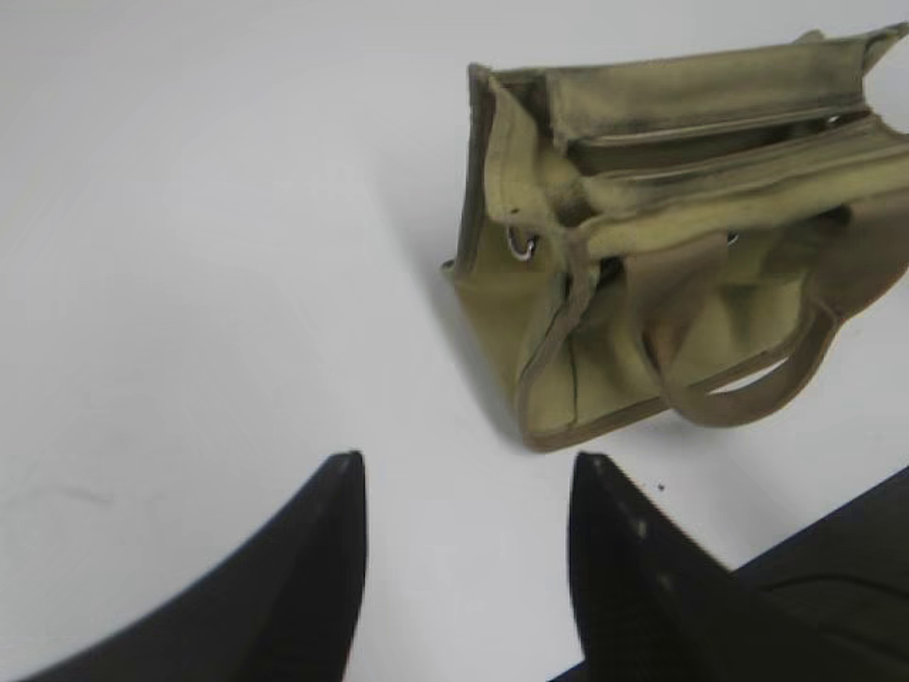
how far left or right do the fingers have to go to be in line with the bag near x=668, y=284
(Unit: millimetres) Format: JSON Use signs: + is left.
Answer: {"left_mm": -90}
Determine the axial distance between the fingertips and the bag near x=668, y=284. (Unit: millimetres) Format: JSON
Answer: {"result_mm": 195}
